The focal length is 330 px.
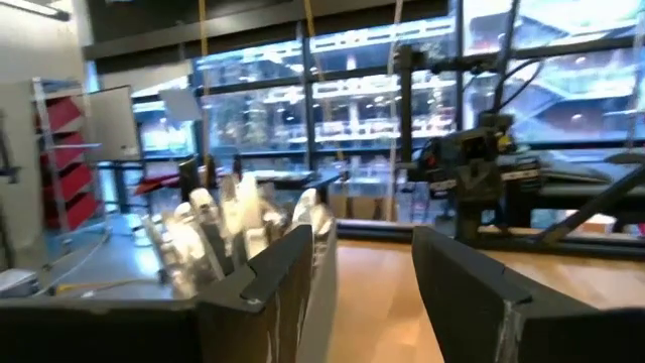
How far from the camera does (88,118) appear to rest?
136.90 inches

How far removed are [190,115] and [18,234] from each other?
73.97 inches

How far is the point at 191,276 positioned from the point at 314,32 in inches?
133.73

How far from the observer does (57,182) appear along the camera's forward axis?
3232mm

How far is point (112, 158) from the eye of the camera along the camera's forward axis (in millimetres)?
3474

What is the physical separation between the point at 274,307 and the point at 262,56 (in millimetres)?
3712

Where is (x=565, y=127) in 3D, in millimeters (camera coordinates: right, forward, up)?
(1983, 2662, 471)

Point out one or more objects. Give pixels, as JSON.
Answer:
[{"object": "caddy", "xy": [237, 251]}]

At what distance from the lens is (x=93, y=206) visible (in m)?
3.686

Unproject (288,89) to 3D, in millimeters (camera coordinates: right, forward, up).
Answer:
(-388, 3453, 1010)

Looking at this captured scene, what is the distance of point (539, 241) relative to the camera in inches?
25.61

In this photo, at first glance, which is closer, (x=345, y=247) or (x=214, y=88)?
(x=345, y=247)

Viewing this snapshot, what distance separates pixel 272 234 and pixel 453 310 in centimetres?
29.6

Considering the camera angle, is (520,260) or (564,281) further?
(520,260)

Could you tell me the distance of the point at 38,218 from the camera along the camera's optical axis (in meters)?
3.106

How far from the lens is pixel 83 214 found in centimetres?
357.6

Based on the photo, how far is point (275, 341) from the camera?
6.6 cm

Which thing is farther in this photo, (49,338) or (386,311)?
(386,311)
